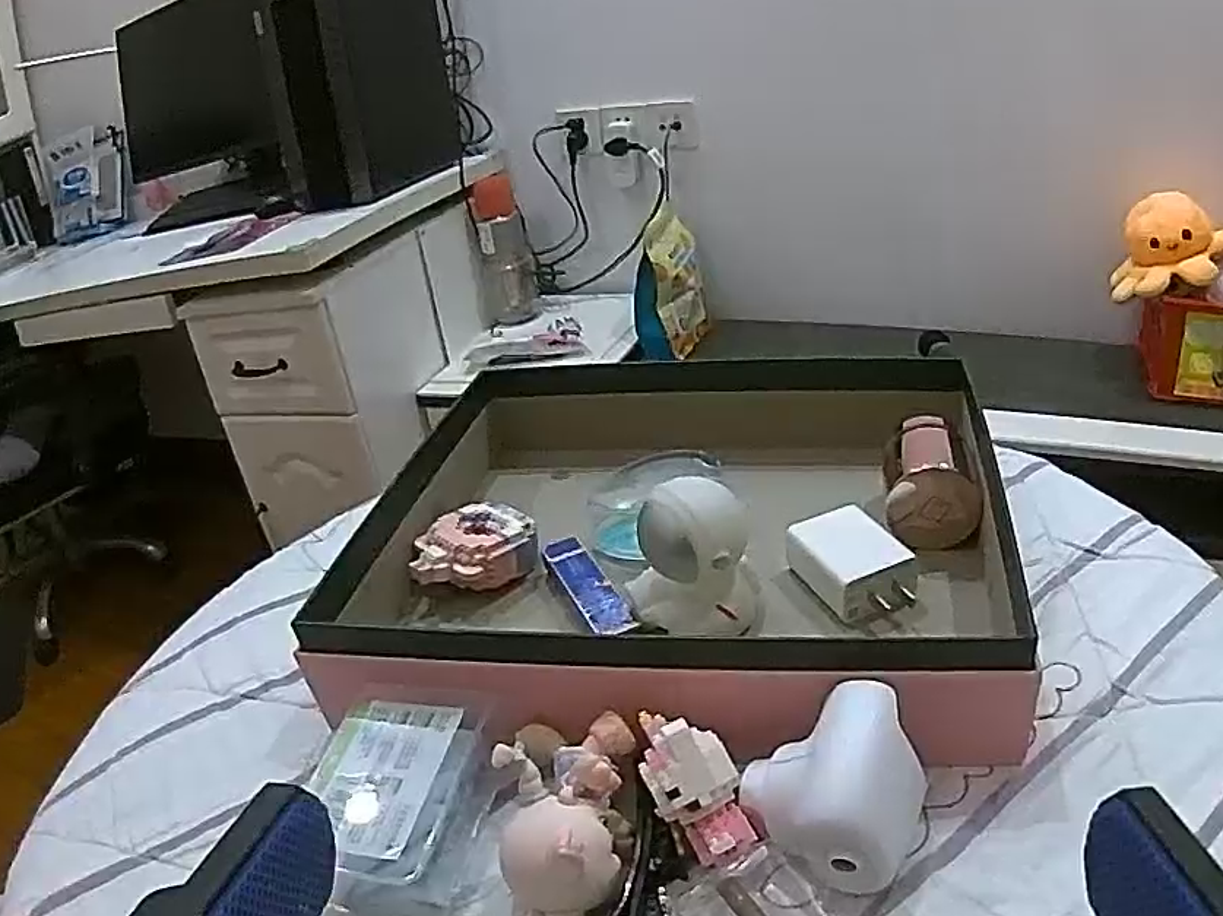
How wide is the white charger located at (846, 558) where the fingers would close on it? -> approximately 0.057 meters
